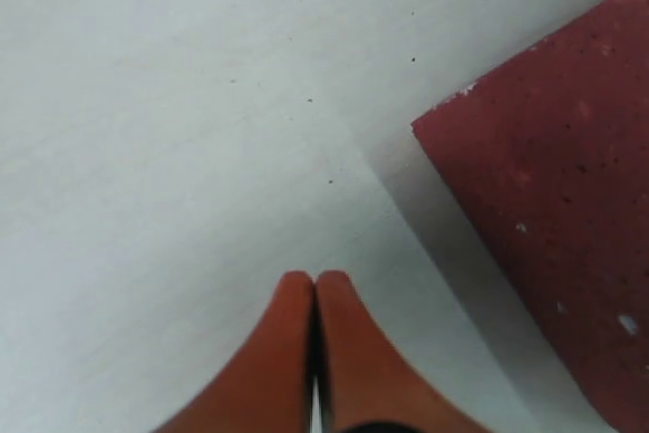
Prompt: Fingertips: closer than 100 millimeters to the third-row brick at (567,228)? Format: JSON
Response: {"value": true}

